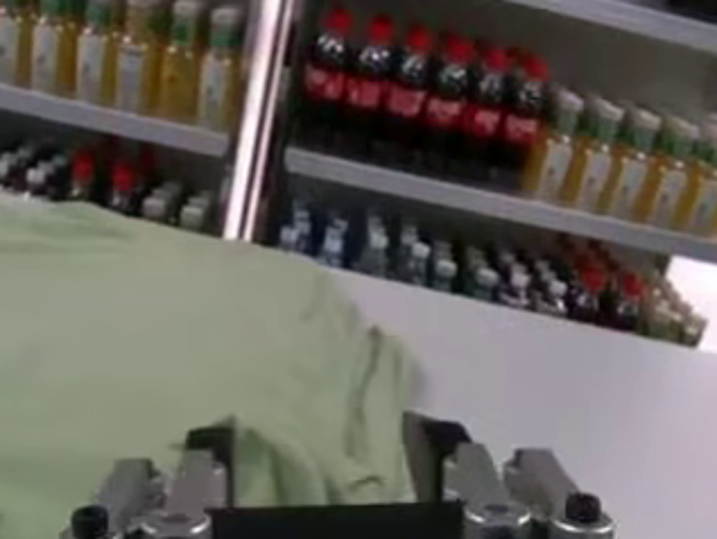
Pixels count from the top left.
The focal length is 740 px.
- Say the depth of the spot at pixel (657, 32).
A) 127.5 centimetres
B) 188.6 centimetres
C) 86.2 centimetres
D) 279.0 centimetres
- A) 127.5 centimetres
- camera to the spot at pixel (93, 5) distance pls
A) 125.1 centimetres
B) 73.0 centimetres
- A) 125.1 centimetres
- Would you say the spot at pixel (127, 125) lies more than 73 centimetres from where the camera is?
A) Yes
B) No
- A) Yes
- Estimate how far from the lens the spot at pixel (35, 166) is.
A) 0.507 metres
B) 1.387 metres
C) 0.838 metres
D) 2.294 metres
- B) 1.387 metres
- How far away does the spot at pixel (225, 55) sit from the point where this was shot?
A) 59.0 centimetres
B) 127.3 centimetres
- B) 127.3 centimetres
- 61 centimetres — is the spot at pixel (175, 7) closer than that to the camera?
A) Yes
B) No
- B) No
